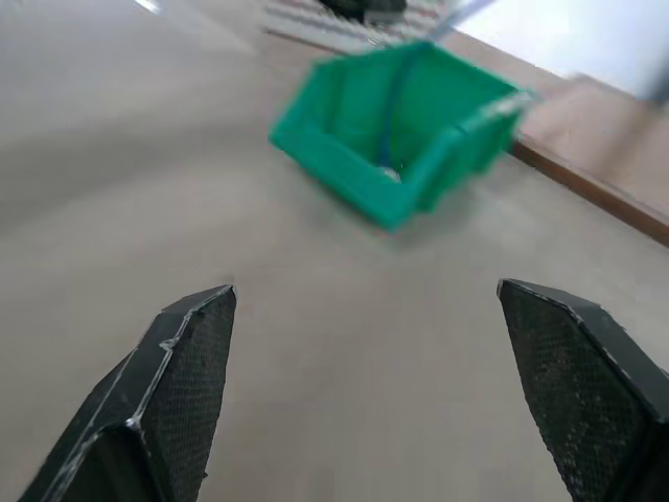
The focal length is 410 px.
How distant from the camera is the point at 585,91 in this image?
573 millimetres

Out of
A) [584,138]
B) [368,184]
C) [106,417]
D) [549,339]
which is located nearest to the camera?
[106,417]

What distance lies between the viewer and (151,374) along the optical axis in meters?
0.063

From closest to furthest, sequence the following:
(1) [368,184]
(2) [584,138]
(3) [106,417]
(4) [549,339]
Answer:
(3) [106,417] → (4) [549,339] → (1) [368,184] → (2) [584,138]

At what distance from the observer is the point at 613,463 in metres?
0.063

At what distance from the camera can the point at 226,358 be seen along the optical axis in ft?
0.311

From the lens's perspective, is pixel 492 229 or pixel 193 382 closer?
pixel 193 382

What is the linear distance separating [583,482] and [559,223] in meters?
0.318

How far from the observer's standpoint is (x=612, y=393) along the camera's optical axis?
0.062 m

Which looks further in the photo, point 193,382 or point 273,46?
point 273,46

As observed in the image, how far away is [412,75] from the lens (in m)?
0.346

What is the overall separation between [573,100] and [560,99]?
0.019 metres

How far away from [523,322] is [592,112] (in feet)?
1.789

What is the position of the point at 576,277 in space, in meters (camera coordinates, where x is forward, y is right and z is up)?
(0.297, 0.179, -0.019)

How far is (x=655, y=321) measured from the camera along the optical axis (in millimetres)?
276

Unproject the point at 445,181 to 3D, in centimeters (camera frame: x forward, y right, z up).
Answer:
(26.6, 7.5, 4.5)

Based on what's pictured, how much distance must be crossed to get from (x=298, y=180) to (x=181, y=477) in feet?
0.885

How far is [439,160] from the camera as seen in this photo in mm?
240

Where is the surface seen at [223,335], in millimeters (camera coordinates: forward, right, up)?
(92, -24, -19)

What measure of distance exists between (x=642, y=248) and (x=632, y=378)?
0.349 meters

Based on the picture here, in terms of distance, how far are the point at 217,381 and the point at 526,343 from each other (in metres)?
0.068

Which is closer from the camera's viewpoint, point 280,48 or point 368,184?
point 368,184

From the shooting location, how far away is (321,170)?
0.970 ft
